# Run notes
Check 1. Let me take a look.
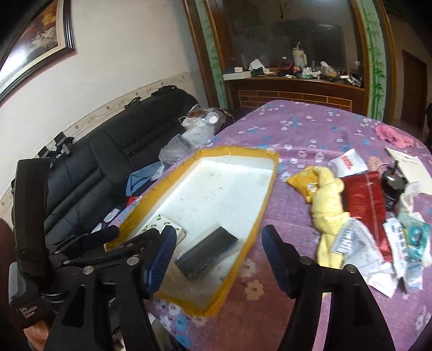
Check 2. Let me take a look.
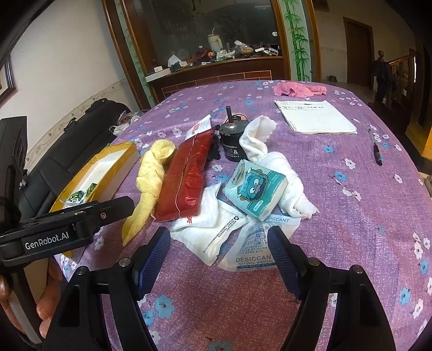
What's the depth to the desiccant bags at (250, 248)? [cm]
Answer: 14.2 centimetres.
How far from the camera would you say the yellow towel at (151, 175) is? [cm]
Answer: 23.6 centimetres.
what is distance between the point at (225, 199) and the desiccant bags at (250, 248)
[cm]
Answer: 9.3 centimetres.
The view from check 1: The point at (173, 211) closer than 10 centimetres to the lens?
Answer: No.
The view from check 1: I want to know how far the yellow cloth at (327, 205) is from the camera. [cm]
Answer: 18.8 centimetres.
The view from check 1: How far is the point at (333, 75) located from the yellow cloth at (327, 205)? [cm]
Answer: 123.8 centimetres.
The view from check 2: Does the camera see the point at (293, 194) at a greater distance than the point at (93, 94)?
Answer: No.
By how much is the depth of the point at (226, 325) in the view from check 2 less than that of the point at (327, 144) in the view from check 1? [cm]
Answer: 25.0 centimetres.
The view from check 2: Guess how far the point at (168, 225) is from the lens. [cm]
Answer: 20.9 centimetres.
